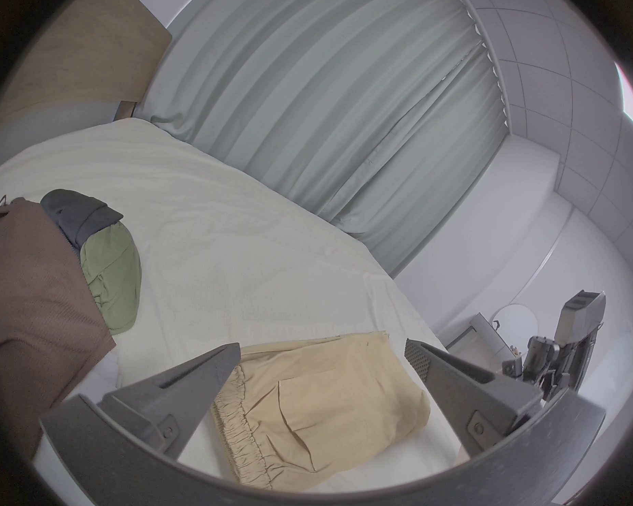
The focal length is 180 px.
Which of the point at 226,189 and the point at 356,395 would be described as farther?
the point at 226,189

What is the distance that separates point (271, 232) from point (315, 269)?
0.19m

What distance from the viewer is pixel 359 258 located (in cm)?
110.0

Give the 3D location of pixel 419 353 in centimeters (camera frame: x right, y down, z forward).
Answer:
(5.5, 5.4, 7.8)

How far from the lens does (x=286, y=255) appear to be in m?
0.53

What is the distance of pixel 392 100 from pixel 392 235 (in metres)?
1.22

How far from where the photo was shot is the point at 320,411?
188 millimetres

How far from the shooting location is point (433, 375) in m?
0.06

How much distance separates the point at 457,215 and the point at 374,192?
4.102 feet

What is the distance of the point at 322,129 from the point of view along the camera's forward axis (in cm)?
96.8

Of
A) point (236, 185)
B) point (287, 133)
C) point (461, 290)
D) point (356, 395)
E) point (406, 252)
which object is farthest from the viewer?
point (406, 252)

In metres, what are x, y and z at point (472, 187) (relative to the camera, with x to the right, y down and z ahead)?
(1.877, -0.808, 1.621)

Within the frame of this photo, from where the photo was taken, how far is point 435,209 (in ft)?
5.54

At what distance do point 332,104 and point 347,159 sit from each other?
0.39 m

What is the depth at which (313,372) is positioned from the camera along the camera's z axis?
0.24 meters

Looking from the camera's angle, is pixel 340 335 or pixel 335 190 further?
pixel 335 190

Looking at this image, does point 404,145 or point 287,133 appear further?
point 404,145

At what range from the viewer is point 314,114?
0.89 m

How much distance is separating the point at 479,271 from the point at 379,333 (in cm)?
184.6

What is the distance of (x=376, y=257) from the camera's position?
189.5cm

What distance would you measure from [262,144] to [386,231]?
1.33 meters

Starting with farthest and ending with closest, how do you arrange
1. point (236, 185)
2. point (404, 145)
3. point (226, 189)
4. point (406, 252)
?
point (406, 252) > point (404, 145) > point (236, 185) > point (226, 189)

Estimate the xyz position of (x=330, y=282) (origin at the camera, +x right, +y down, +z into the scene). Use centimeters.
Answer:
(4.7, 9.7, 57.6)
